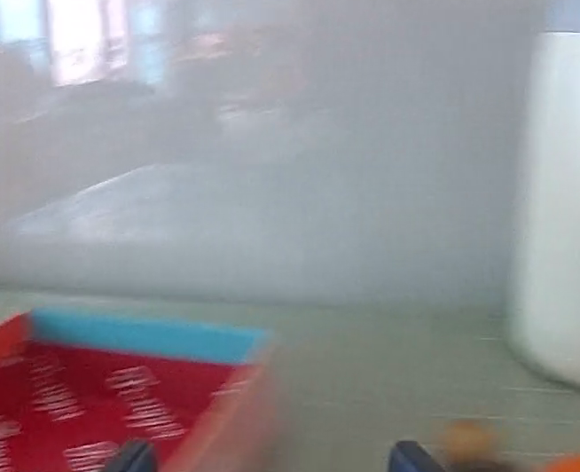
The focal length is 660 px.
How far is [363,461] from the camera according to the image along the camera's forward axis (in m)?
0.321

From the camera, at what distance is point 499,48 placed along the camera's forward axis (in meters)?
0.451

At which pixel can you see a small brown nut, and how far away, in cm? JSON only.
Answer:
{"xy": [463, 433], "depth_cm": 30.3}

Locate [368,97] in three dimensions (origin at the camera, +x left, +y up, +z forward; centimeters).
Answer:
(-5.9, 10.5, 49.1)

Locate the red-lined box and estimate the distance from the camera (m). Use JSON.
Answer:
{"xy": [77, 420], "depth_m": 0.362}

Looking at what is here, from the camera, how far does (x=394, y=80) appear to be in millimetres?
482

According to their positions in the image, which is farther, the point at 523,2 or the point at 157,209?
the point at 157,209

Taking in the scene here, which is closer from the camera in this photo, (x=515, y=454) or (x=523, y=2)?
(x=515, y=454)

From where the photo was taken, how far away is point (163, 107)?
544 mm

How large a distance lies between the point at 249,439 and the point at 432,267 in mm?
249

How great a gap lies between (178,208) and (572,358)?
34.5 cm

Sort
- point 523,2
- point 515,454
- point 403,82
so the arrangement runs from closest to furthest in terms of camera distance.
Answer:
point 515,454, point 523,2, point 403,82

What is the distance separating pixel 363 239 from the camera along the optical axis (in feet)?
1.710

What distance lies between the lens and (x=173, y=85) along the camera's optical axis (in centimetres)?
53.7

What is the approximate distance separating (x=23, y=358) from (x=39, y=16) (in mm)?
337

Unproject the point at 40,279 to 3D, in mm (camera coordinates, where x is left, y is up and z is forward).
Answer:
(251, -40, 632)

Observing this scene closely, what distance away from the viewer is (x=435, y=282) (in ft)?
1.675

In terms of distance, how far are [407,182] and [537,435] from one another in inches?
9.04

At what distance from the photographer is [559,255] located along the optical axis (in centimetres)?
36.0
